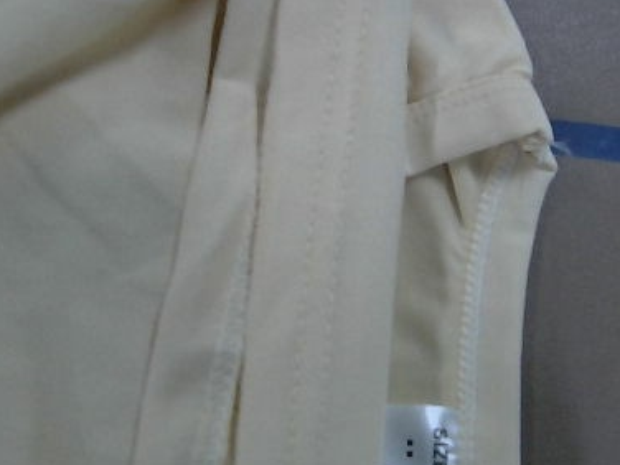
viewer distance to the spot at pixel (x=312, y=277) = 17.8 cm
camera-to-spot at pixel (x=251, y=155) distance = 18.1 cm
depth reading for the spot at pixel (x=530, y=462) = 18.3 cm
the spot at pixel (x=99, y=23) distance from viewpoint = 18.6 cm
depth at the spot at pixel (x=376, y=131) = 18.4 cm
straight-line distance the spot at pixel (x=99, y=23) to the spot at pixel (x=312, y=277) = 7.9 cm
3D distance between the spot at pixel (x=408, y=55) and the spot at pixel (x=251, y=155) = 4.8 cm
